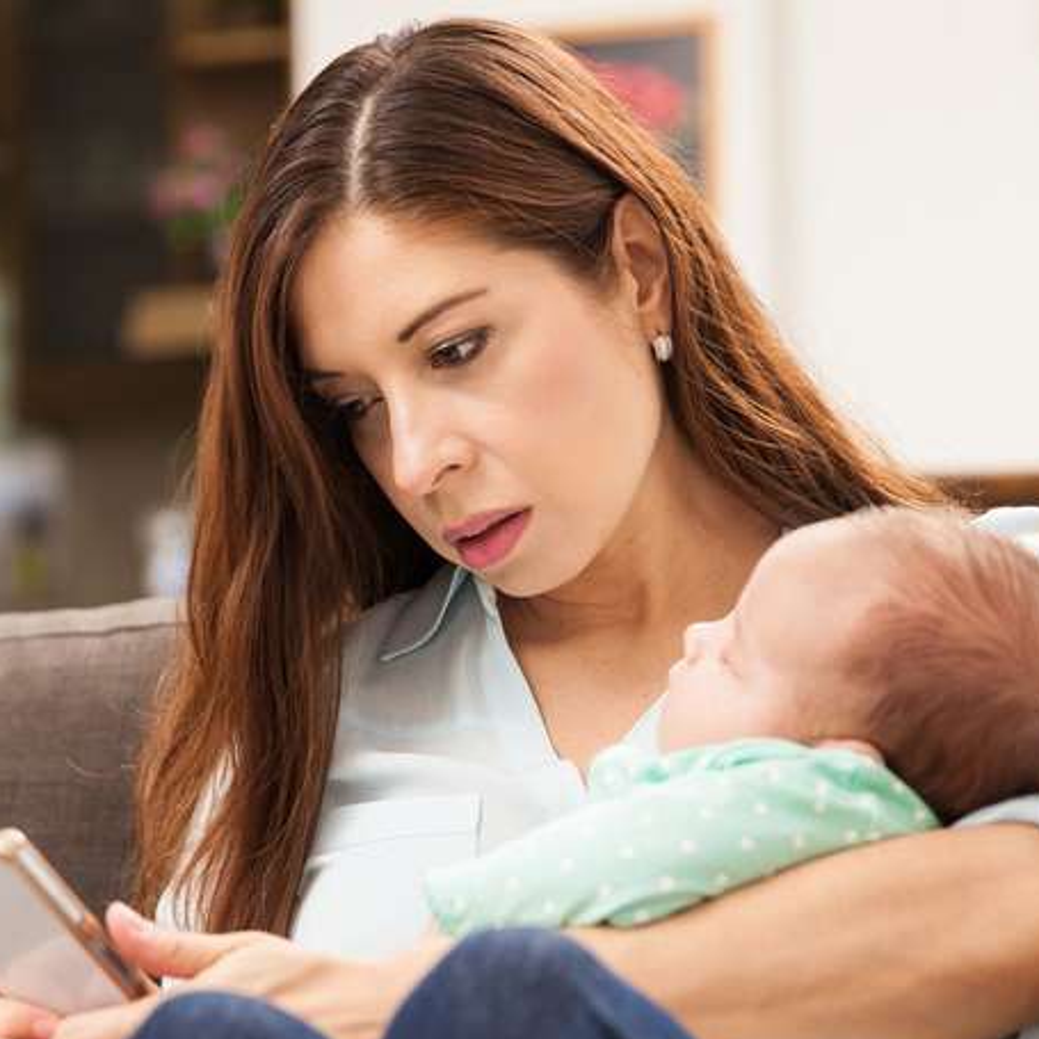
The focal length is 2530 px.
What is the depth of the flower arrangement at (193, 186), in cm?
499.4
